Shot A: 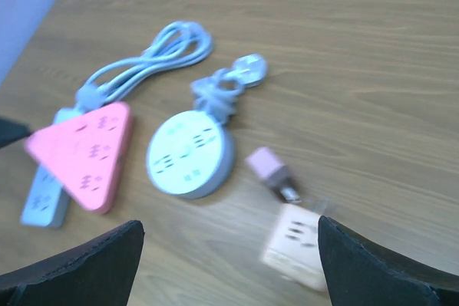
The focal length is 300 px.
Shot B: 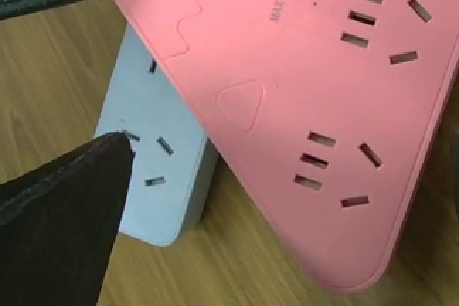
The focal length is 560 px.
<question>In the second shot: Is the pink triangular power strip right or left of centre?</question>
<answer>right</answer>
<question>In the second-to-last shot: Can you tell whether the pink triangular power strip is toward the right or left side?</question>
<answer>left</answer>
